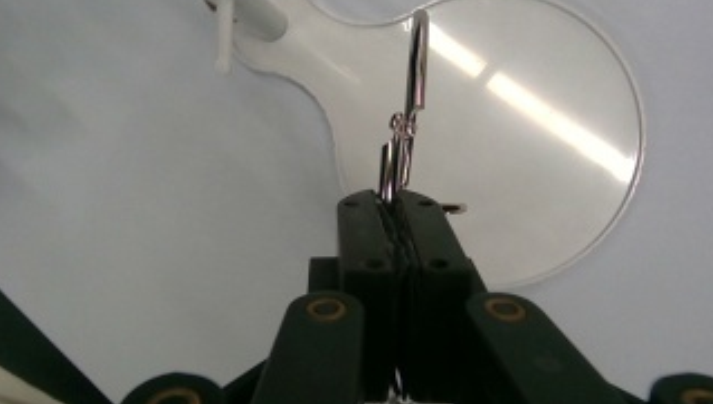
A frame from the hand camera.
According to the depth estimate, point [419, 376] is eight centimetres from the camera.
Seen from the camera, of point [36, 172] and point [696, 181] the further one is point [36, 172].
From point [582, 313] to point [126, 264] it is thirty centimetres.
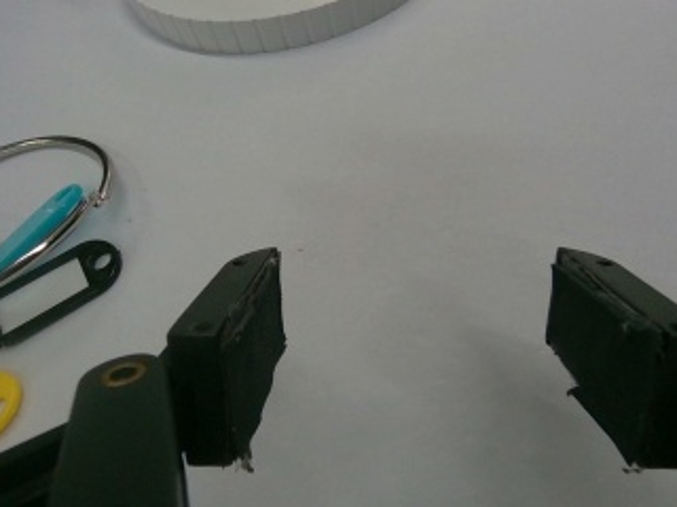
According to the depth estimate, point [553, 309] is nine centimetres from the camera.
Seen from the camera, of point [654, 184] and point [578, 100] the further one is point [578, 100].
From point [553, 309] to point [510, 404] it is four centimetres.
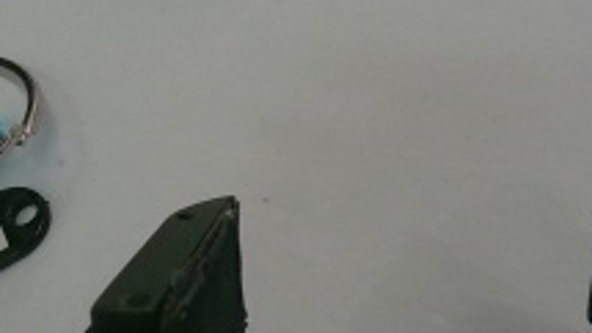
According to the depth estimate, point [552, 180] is fourteen centimetres from the camera.
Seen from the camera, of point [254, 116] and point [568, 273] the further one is point [254, 116].
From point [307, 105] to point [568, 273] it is eight centimetres.
